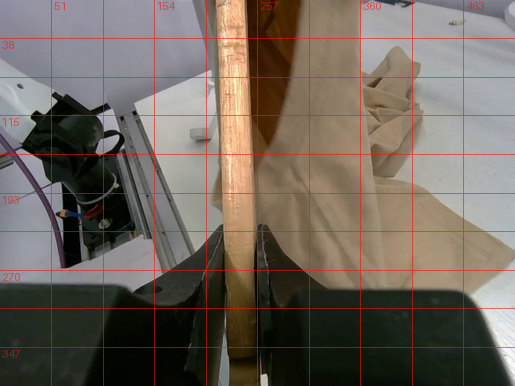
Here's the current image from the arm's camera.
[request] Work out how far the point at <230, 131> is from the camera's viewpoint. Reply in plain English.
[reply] Judging by eye, the point at <230, 131> is 115 mm from the camera.
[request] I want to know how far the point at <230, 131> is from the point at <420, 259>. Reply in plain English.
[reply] A string stretched from the point at <230, 131> to the point at <420, 259> would measure 271 mm.
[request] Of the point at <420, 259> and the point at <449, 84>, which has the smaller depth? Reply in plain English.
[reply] Of the point at <420, 259> and the point at <449, 84>, the one in front from the camera's view is the point at <420, 259>.
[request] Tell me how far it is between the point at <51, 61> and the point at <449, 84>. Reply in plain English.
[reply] The Euclidean distance from the point at <51, 61> to the point at <449, 84> measures 735 mm.
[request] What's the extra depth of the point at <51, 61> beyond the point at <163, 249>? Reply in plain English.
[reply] Taking the point at <163, 249> as the reference, the point at <51, 61> is farther away by 226 mm.
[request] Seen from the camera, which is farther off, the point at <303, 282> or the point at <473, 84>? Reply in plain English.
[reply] For the point at <303, 282> versus the point at <473, 84>, the deeper object is the point at <473, 84>.
